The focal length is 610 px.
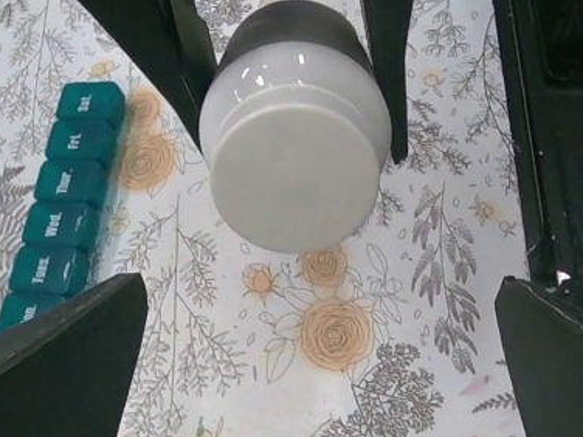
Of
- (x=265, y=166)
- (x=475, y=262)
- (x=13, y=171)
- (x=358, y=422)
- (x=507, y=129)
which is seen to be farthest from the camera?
(x=13, y=171)

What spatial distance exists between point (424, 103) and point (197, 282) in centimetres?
17.8

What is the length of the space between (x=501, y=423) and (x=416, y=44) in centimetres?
24.1

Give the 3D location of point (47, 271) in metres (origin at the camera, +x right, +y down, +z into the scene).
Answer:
(-0.140, 0.031, 0.358)

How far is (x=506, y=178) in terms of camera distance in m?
0.349

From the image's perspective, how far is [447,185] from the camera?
0.355 meters

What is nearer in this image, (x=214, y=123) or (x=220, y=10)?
(x=214, y=123)

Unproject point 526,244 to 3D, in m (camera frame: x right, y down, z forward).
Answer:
(0.132, 0.014, 0.333)

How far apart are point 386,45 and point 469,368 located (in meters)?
0.204

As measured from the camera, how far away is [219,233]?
1.220 ft

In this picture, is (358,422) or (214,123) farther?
(358,422)

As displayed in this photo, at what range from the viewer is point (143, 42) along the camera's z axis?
0.162 metres

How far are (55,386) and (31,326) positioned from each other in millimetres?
13

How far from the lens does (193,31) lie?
0.185 m

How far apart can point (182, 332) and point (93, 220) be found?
0.090 meters

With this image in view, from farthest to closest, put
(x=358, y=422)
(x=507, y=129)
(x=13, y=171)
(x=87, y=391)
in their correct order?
(x=13, y=171) → (x=507, y=129) → (x=358, y=422) → (x=87, y=391)

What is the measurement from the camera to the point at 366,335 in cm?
33.0

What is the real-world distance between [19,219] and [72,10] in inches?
6.81

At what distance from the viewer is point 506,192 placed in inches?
13.60

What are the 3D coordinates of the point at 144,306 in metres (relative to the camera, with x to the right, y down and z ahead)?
(-0.036, 0.022, 0.154)

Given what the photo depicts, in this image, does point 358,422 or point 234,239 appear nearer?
point 358,422

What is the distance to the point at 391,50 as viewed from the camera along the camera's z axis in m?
0.168

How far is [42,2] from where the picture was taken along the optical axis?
48.0 centimetres
